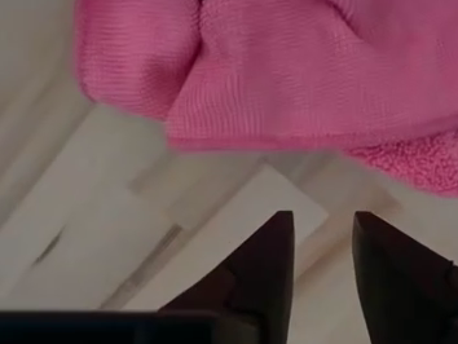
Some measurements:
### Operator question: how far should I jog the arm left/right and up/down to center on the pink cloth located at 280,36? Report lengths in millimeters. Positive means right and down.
-14, -47

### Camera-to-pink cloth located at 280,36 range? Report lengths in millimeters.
144

